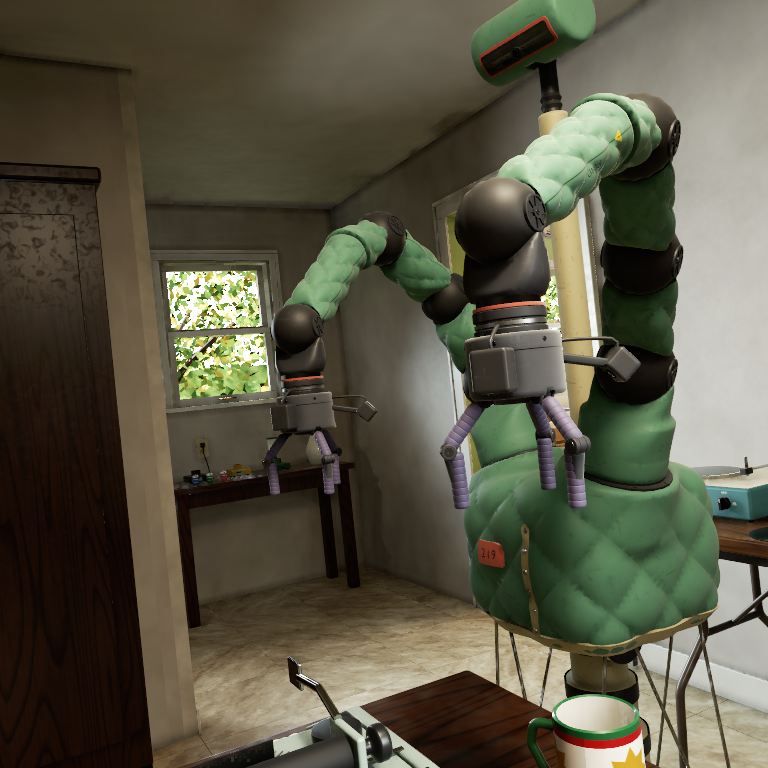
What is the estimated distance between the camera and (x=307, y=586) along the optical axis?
4540mm

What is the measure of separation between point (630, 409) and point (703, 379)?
1551 millimetres

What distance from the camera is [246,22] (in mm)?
2407

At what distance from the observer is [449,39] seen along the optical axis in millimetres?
2674

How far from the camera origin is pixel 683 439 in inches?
100.72

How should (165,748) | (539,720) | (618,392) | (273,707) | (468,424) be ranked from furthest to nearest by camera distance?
(273,707)
(165,748)
(618,392)
(539,720)
(468,424)

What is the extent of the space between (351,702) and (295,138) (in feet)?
8.387

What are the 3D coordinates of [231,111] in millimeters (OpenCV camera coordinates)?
(-660, -1180, 3122)

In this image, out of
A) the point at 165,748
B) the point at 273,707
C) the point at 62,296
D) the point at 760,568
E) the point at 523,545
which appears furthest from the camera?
the point at 273,707

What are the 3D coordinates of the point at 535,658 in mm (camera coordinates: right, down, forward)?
(632, 1146, 3010)

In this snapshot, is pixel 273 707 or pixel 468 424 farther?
pixel 273 707

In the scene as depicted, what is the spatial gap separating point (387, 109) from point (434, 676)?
247.0 centimetres

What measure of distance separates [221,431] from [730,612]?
303.1 cm

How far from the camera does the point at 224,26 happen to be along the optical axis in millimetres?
2418

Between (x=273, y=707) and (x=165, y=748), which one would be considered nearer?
(x=165, y=748)

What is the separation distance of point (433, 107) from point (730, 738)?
8.973 feet

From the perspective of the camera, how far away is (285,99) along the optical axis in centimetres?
305.5

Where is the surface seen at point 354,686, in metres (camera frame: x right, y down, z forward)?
(-0.119, 1.223, 2.916)

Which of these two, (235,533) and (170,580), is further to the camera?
(235,533)

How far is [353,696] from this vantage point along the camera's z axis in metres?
2.821

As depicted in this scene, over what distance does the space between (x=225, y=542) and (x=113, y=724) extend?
2338mm

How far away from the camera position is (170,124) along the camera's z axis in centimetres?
319.4

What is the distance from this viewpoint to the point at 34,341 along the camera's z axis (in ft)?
6.860
